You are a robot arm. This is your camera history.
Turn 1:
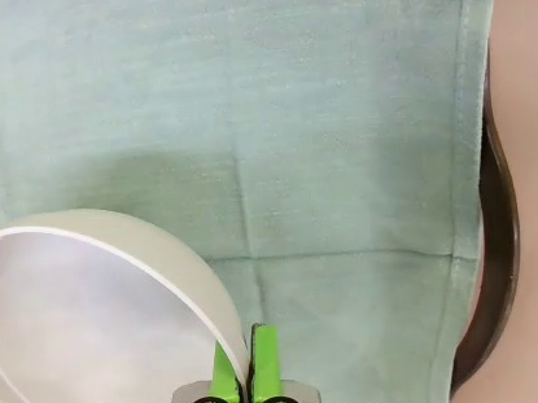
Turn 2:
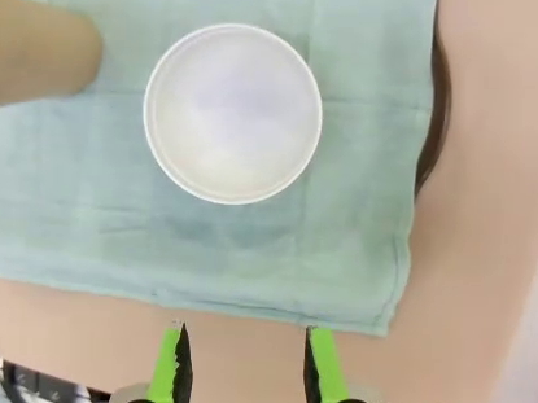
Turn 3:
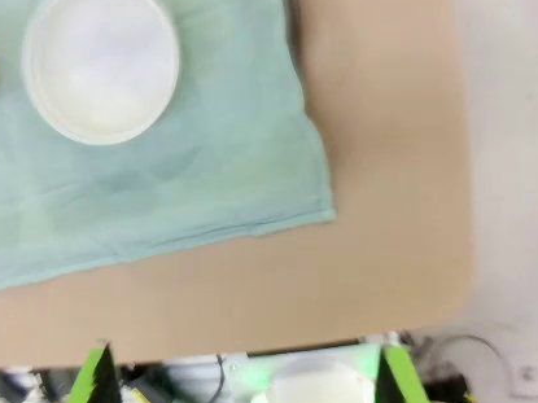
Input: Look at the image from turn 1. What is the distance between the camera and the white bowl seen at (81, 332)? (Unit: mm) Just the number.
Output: 168
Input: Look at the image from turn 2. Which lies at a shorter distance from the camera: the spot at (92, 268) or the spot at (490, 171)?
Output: spot at (490, 171)
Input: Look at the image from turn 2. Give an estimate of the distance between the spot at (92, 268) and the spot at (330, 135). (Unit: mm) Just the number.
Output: 229
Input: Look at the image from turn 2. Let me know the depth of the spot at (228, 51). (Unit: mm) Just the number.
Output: 314
